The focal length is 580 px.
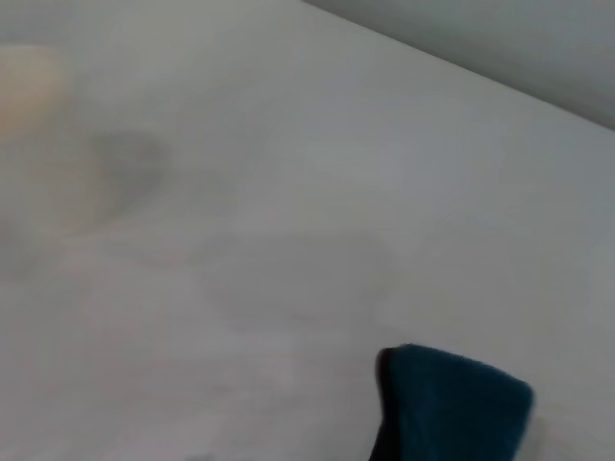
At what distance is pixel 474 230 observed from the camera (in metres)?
0.292

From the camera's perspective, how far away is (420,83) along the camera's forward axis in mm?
361

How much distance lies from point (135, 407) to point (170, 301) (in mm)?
52

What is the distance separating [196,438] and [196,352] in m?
0.038

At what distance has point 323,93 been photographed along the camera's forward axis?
0.360 meters

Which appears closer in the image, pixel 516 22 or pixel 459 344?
pixel 459 344

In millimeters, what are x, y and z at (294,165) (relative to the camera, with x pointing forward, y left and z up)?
(326, 11, 37)

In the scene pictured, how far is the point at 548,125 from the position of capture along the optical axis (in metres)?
0.333

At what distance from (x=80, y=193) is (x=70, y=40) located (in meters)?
0.149

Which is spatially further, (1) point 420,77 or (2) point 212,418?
(1) point 420,77

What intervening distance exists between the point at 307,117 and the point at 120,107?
117mm

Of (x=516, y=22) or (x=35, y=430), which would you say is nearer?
(x=35, y=430)

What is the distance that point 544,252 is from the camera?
0.925ft

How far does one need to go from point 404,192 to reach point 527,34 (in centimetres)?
14.0

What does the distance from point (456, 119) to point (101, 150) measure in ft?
0.685

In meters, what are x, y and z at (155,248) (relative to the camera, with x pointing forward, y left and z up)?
(0.299, 0.081, -0.008)

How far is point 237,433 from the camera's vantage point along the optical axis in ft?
0.787

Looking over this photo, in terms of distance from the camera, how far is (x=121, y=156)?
340 mm

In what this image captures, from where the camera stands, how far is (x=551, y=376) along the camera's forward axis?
246 mm

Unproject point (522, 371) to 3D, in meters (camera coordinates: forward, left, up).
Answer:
(0.248, -0.088, -0.059)

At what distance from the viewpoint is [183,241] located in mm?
300
